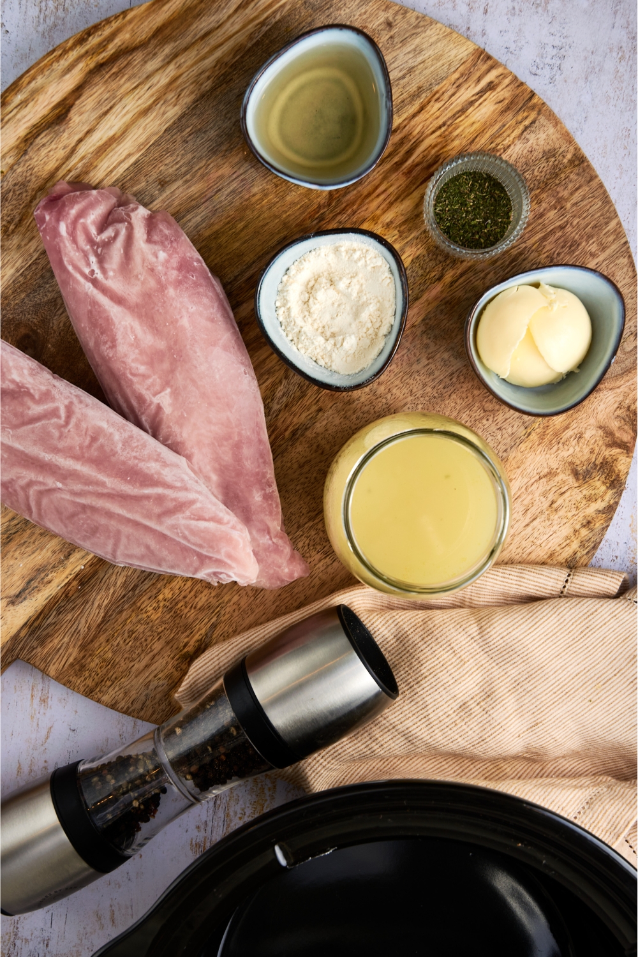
**Work out how far the white ceramic bowl at [283, 62] is from the camera's viewpoint.
(A) 18.2 inches
(B) 40.7 inches
(C) 12.2 inches
(D) 27.2 inches**
A

**How far back from the lens is the stainless steel grinder cap at [310, 685]?
(A) 17.3 inches
(B) 33.0 inches**
A

**Compute the norm of the vector from the stainless steel grinder cap at [310, 685] to the pale pink meat at [168, 352].
(A) 14.7 inches
(B) 7.4 inches
(C) 10.4 inches**
B

